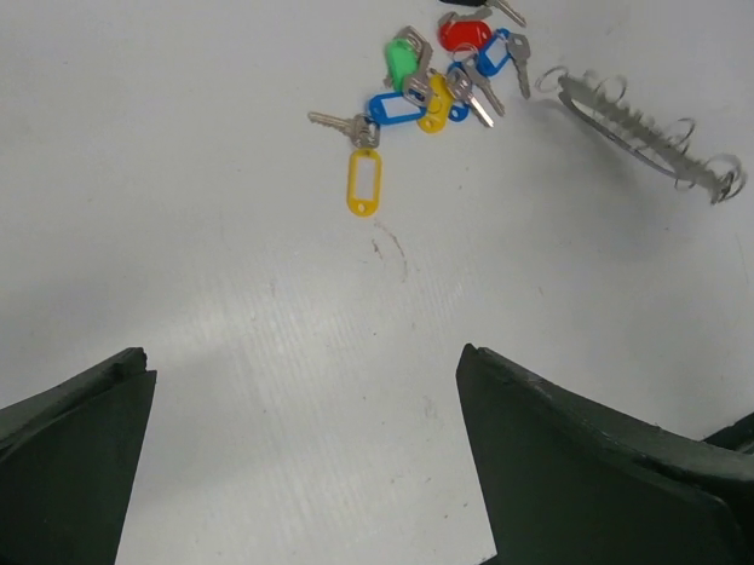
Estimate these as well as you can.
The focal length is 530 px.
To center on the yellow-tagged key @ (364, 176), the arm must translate right.
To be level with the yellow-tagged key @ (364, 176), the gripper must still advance 22.0 cm.
